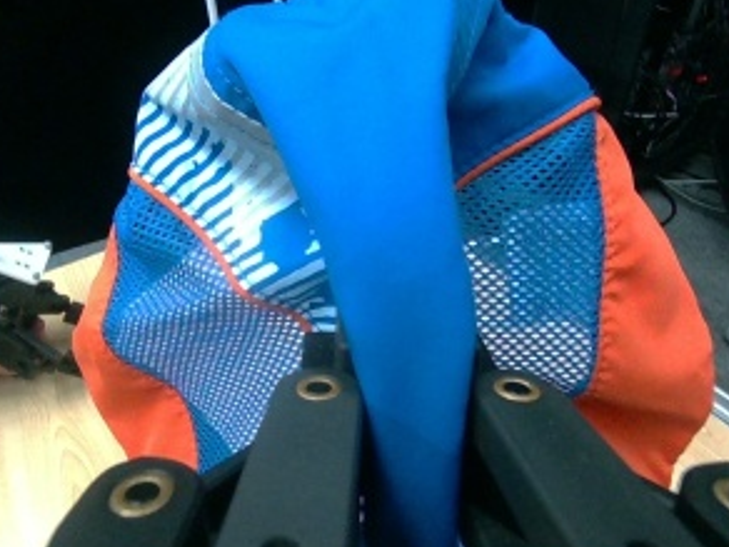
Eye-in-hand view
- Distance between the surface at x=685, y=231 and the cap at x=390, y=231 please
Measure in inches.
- roughly 73.7 inches
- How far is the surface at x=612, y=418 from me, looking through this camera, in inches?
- 4.6 inches or so.
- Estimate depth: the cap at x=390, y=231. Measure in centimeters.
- 7.9 centimeters.
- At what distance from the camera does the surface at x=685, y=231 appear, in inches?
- I'd say 66.3 inches.
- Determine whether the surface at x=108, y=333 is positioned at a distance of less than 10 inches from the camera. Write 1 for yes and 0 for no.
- 1
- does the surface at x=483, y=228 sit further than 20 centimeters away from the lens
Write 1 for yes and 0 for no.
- 0
